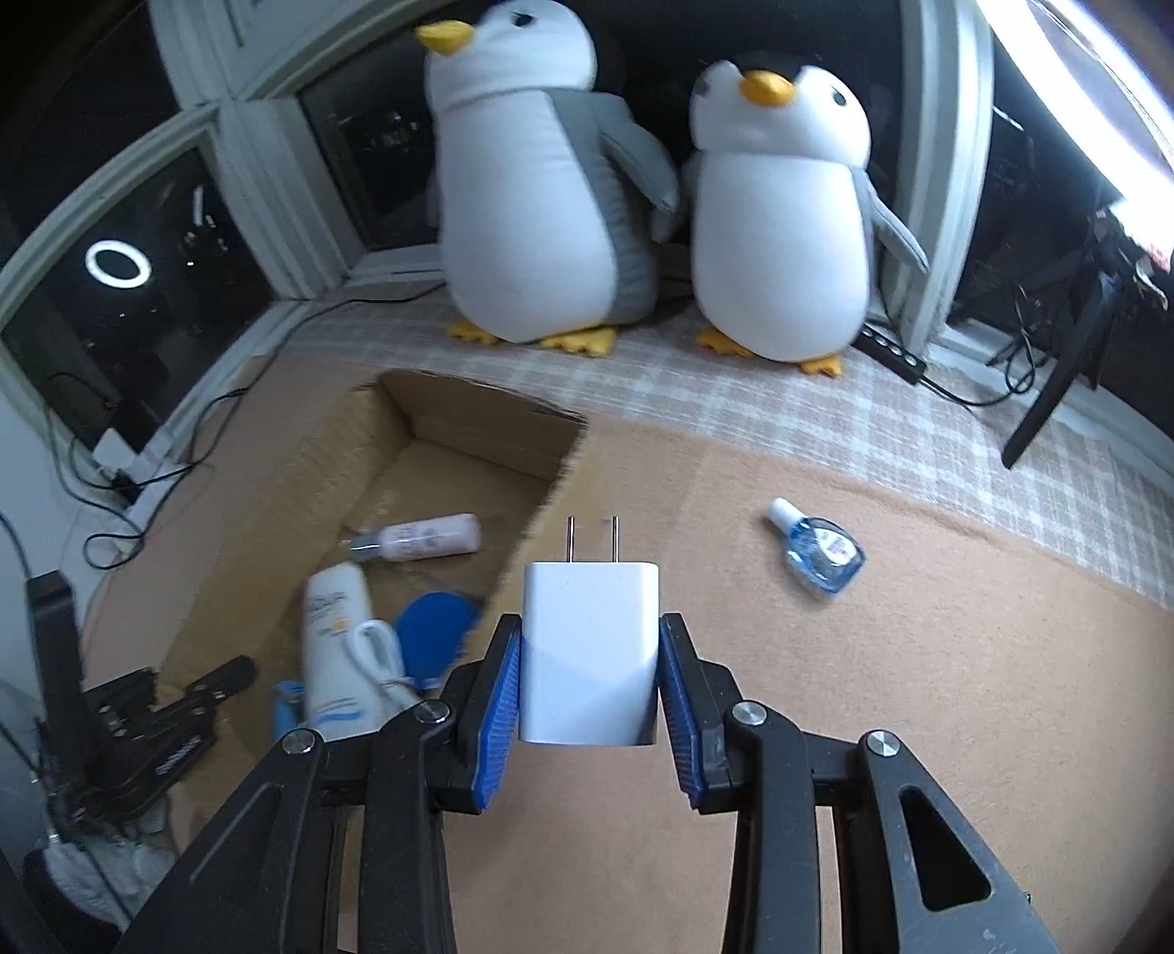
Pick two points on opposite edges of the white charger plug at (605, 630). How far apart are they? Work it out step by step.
Real span: about 3.3 cm
Opposite edges: (522, 629), (658, 632)
Apparent span = sqrt((658 - 522)^2 + (632 - 629)^2) = 136 px
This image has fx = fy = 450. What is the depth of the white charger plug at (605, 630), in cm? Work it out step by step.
Distance = focal length * real span / apparent span = 450 * 3.3 / 136 = 10.9 cm
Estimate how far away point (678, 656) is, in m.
0.098
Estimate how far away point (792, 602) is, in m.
0.200
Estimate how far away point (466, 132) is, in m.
0.211
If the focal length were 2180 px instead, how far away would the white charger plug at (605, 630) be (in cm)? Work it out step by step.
Distance = focal length * real span / apparent span = 2180 * 3.3 / 136 = 52.9 cm
